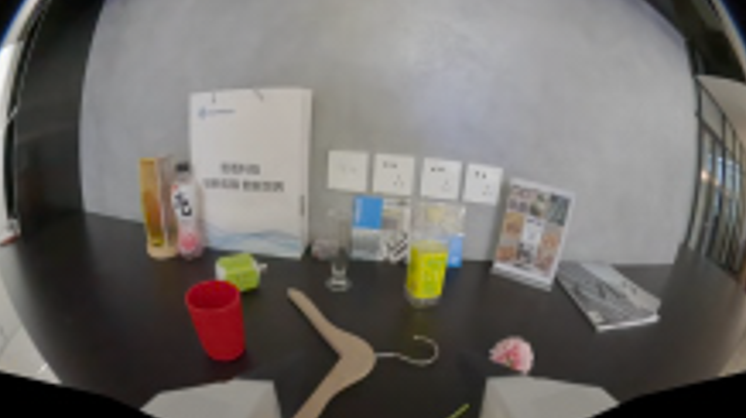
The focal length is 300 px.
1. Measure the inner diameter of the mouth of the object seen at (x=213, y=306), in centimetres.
6.6 cm
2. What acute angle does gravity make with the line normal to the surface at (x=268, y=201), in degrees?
86°
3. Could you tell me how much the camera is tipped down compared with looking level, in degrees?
17°
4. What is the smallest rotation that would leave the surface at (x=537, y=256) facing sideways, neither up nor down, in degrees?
5°
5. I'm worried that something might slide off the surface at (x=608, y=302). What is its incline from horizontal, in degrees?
0°
